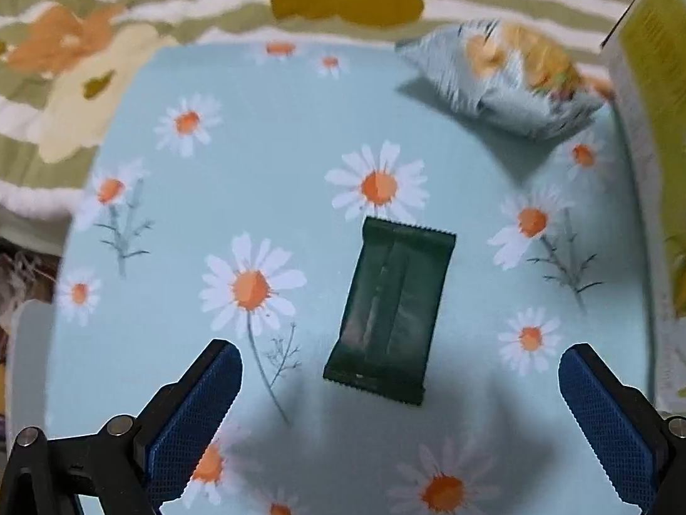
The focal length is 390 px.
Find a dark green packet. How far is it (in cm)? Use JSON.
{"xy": [378, 354], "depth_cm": 21.2}
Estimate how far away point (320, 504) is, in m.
0.178
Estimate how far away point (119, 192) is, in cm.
22.7
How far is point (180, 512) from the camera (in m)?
0.159
